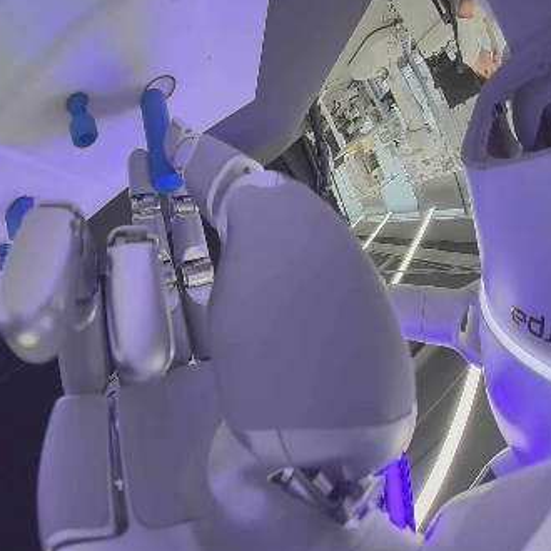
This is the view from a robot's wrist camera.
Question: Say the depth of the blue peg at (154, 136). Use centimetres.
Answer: about 9.7 centimetres

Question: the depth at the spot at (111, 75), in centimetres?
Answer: about 7.0 centimetres

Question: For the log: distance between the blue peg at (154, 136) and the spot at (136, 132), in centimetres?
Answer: about 4.8 centimetres

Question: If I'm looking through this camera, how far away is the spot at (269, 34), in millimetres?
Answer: about 126 millimetres

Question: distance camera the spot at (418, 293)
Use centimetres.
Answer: about 42.1 centimetres

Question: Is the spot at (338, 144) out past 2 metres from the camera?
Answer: yes

